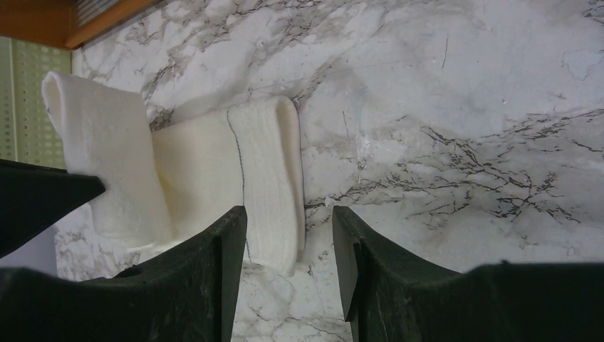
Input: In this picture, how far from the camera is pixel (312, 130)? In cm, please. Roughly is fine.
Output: The camera is 26 cm from pixel (312, 130).
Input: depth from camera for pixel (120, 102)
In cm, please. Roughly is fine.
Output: It's 26 cm away.
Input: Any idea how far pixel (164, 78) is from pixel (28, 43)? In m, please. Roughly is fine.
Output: Looks like 0.31 m.
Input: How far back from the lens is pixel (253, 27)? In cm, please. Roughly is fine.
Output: 29 cm.
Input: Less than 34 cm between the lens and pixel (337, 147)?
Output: Yes
